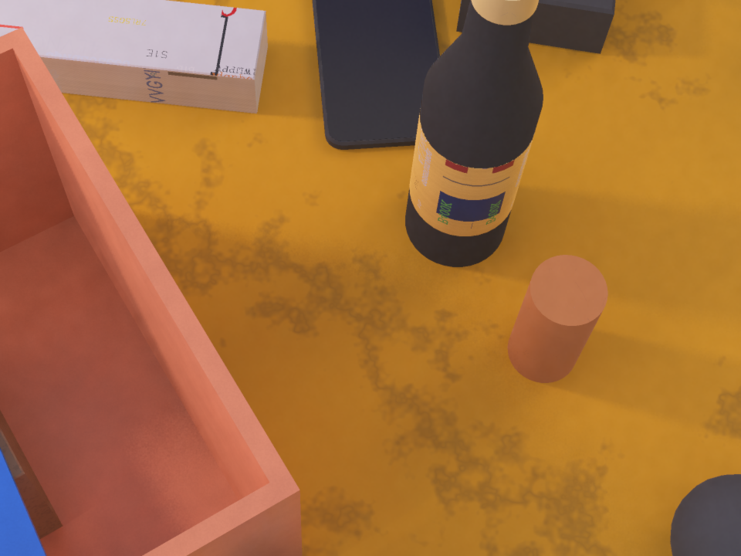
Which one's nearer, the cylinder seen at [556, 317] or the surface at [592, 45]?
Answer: the cylinder seen at [556, 317]
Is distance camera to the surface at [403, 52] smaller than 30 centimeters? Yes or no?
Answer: no
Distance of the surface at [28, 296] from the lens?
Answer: 71.7 centimeters
